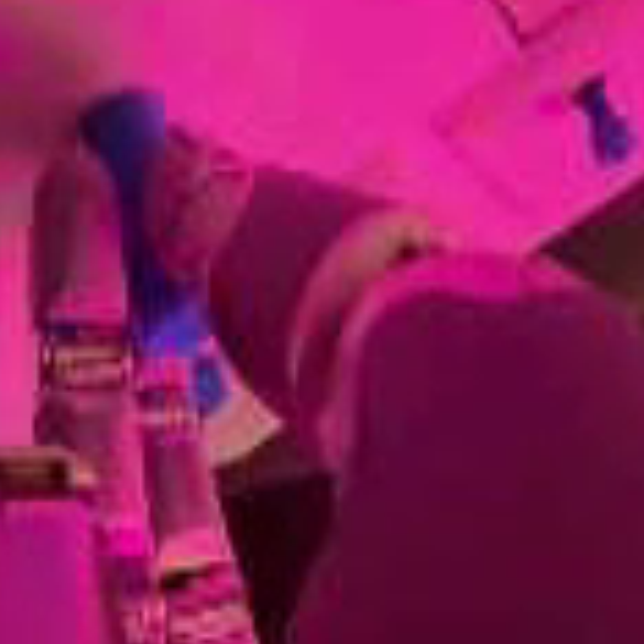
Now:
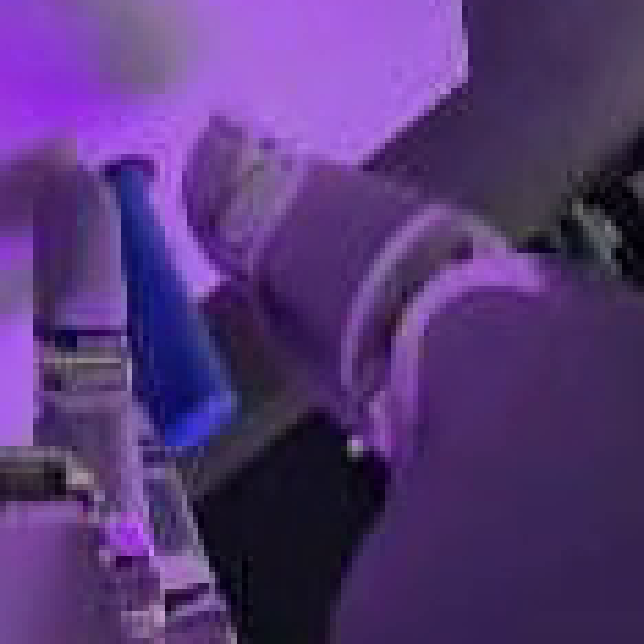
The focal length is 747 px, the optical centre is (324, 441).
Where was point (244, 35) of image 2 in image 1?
out of view
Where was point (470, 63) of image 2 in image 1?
out of view
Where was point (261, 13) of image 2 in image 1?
out of view
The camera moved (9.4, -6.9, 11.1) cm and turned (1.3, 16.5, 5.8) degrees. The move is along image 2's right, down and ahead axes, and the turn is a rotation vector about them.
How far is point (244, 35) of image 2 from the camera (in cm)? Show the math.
Same point in image 1: out of view, so can't triangulate
Depth by eye ≈ 13.6 cm
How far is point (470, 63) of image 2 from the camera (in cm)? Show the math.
Same point in image 1: out of view, so can't triangulate
Depth by eye ≈ 22.1 cm
